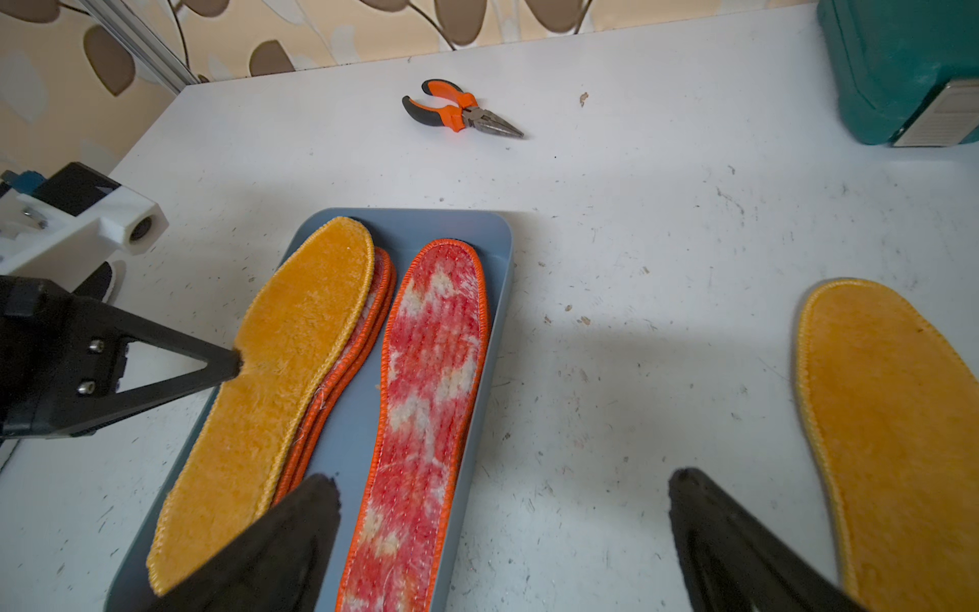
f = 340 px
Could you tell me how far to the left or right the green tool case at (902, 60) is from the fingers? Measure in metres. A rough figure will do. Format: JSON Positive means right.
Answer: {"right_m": 0.25}
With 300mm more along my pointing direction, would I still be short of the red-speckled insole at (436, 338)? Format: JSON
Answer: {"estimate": false}
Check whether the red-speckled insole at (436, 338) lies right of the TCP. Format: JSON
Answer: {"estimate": false}
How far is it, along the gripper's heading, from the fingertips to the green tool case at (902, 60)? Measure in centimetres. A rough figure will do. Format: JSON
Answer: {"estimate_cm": 19}
